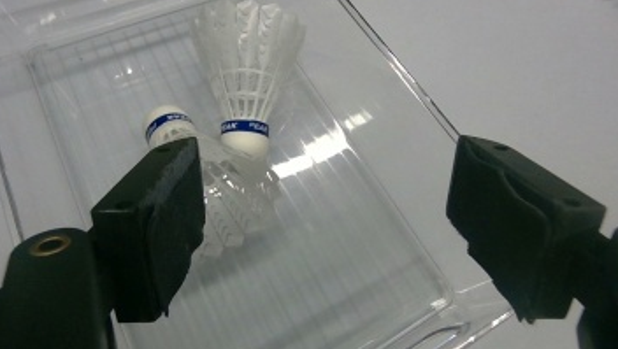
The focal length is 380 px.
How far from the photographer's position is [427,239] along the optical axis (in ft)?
0.697

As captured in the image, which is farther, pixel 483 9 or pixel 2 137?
pixel 483 9

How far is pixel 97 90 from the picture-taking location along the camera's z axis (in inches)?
9.08

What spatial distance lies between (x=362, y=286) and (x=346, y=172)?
66 millimetres

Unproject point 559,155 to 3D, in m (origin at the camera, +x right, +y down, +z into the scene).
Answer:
(0.162, -0.012, 0.249)

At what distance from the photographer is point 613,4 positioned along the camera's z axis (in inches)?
12.88

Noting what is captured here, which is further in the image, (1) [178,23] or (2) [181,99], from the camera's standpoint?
(1) [178,23]

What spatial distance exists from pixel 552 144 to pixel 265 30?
198mm

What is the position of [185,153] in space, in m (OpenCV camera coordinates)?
(-0.032, -0.005, 0.097)

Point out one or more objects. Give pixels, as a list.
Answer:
- clear tray [385, 256]

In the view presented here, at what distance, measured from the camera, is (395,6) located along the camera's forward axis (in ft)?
0.965

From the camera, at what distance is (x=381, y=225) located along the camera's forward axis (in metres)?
0.213

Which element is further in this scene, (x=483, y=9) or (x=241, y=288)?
(x=483, y=9)

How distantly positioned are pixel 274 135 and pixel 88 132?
0.108m

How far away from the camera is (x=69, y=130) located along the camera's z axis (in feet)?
0.712

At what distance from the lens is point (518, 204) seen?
0.082 meters

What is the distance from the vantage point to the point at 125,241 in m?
0.072

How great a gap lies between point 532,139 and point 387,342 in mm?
165
